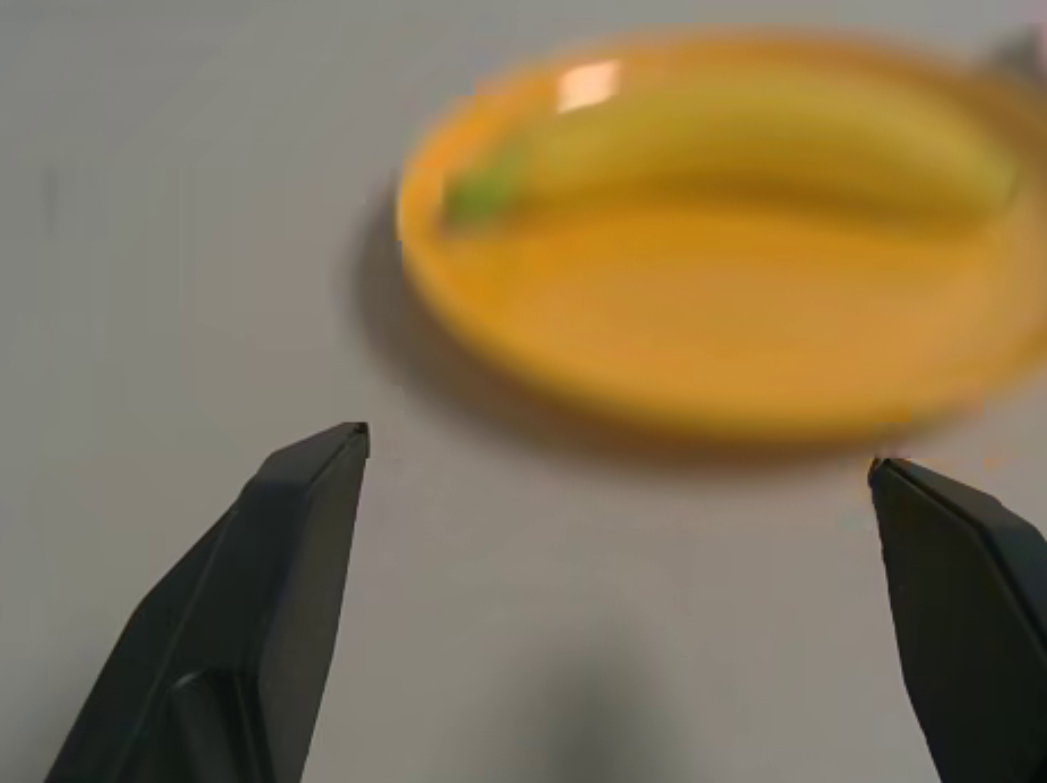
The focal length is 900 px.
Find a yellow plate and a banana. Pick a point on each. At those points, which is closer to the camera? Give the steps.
Yellow plate: at (746, 318), depth ≈ 24.3 cm
Banana: at (811, 132), depth ≈ 27.4 cm
Compare the depths: 24.3 < 27.4
Answer: yellow plate
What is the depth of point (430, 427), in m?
0.224
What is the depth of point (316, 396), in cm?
23.3
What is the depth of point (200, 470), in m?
0.219
